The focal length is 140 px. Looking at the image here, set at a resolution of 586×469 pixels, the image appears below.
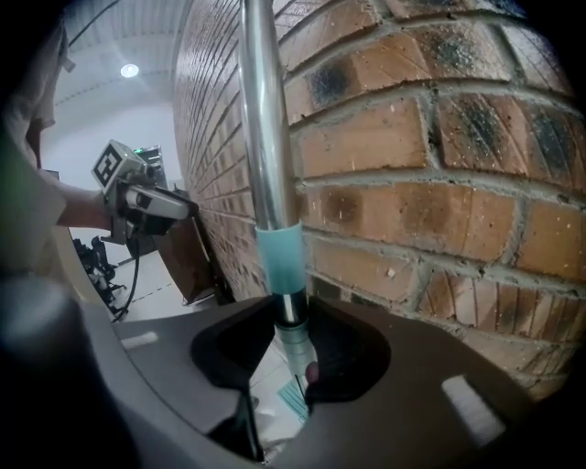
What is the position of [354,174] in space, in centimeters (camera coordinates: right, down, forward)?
(5.1, -4.6, 10.5)

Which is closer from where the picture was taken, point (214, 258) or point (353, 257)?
point (353, 257)

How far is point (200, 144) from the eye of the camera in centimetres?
45.9

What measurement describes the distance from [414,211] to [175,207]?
0.905 feet

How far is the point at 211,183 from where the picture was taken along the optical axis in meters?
0.477

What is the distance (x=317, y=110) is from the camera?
10.3 cm

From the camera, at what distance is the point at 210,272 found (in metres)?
1.333

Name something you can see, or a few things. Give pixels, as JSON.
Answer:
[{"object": "mop pole", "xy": [266, 137]}, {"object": "brick wall", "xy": [439, 183]}]

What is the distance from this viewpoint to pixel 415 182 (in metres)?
0.074

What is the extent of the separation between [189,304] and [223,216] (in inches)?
51.42

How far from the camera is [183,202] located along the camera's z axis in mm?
173

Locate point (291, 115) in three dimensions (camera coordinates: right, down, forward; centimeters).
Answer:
(-0.2, -12.3, 12.5)

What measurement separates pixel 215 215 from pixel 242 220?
0.353 metres

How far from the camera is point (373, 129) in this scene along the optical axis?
0.264ft

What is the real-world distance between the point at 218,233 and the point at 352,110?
2.496 ft

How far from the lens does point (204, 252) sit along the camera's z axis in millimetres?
1324

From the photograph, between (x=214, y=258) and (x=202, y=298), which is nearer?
(x=202, y=298)

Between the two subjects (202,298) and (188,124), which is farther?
(202,298)
